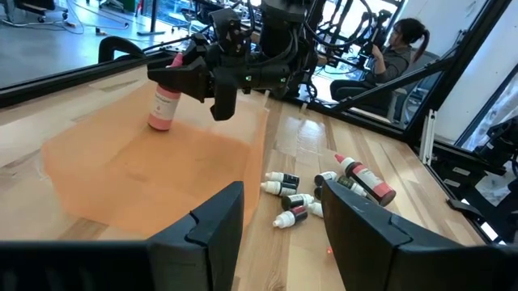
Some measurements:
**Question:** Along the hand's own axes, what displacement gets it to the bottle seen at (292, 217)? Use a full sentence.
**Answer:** The gripper should go 0.026 meters right, 0.124 meters down and 0.164 meters forward.

